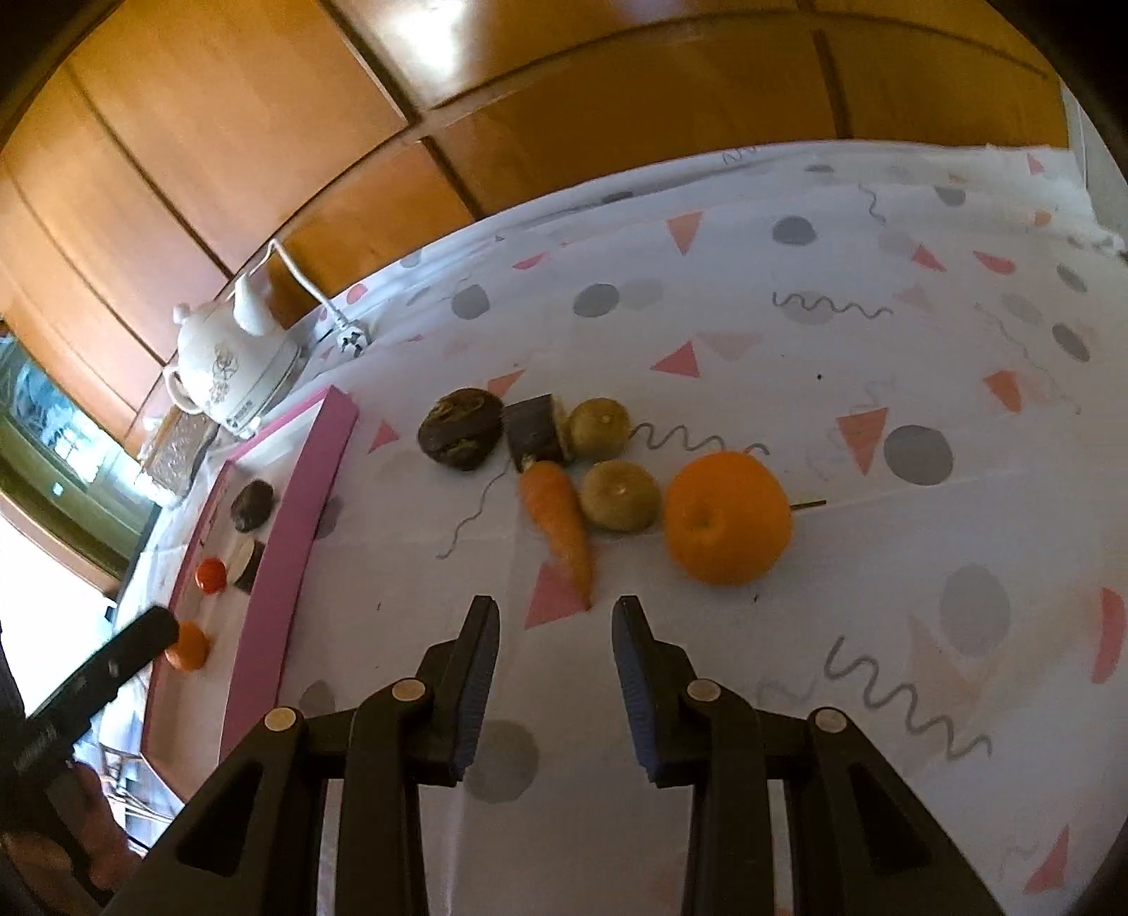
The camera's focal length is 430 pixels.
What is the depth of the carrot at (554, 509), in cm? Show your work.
Actual span ≈ 5.2 cm
Edge pixels: (532, 464), (593, 586)
Apparent span = √((593 − 532)² + (586 − 464)²) = 136 px
Distance = focal length × actual span ÷ apparent span = 430 × 5.2 ÷ 136 = 16.4 cm
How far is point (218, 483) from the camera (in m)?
0.33
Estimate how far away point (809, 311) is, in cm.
17.9
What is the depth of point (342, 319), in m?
0.36
